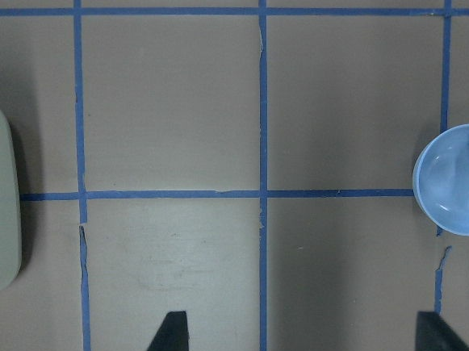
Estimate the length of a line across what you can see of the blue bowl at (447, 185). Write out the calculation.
Actual size: about 13.2 cm
Edges: (453, 233), (459, 125)
Size in the image = sqrt((459 - 453)^2 + (233 - 125)^2) = 108 px
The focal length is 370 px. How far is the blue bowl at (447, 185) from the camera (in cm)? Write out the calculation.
Depth = focal length * actual size / size in the image = 370 * 13.2 / 108 = 45.2 cm
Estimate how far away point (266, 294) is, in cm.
51.6
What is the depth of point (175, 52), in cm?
49.3
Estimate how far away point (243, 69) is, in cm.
49.5
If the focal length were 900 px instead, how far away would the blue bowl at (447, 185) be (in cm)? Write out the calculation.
Depth = focal length * actual size / size in the image = 900 * 13.2 / 108 = 110.0 cm
